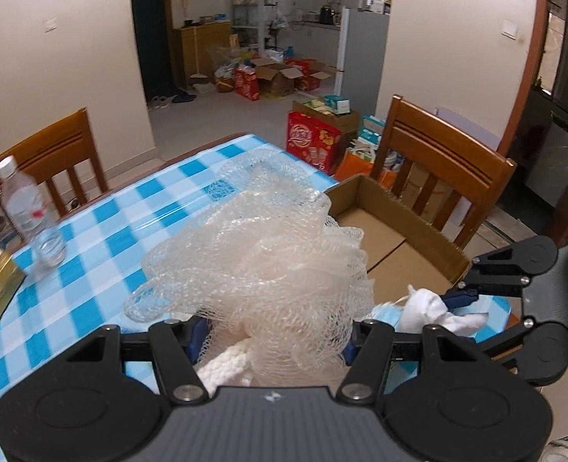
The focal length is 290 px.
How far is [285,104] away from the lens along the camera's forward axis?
2.94 m

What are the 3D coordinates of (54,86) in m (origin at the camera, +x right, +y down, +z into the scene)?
(-1.447, -0.942, 1.213)

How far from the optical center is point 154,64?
3136mm

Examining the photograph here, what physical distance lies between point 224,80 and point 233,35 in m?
0.84

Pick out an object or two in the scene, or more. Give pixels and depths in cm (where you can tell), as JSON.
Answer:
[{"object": "pale mesh bath pouf", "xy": [260, 257]}, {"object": "water bottle", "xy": [31, 212]}, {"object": "cloth", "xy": [433, 311], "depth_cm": 20.3}]

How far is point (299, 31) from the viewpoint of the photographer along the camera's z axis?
13.235 ft

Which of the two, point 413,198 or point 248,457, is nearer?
point 248,457

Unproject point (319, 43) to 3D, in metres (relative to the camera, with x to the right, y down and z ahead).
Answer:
(0.604, -3.022, 3.896)

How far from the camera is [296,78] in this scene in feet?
10.08

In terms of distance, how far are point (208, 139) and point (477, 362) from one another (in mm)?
2486

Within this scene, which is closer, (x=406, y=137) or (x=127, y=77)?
(x=406, y=137)

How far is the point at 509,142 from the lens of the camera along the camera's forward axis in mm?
1206

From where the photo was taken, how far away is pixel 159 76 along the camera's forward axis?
3.28 meters

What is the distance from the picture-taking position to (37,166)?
60.7 cm

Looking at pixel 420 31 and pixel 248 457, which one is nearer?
pixel 248 457

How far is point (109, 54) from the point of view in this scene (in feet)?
4.52

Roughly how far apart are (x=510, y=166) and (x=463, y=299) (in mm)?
535

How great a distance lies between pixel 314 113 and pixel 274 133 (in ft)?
1.95
